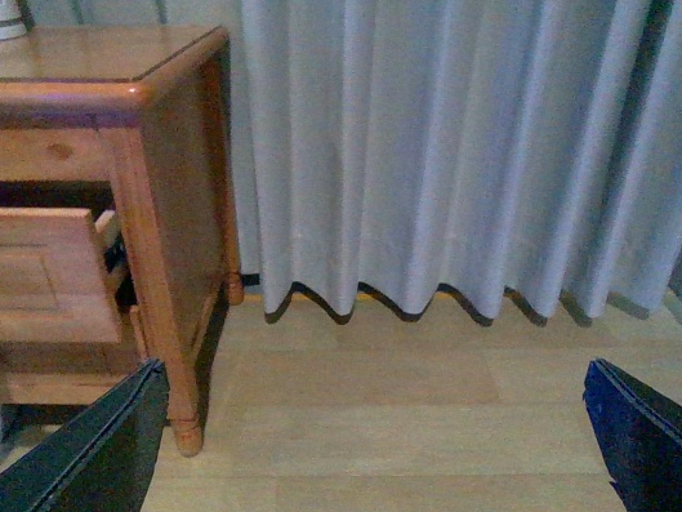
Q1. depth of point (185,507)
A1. It's 25.4 inches away.

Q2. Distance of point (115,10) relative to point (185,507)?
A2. Around 27.6 inches, point to point.

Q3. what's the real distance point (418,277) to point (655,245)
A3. They're about 16.1 inches apart.

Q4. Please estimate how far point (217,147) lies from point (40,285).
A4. approx 14.8 inches

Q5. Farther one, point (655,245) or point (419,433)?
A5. Point (655,245), by depth.

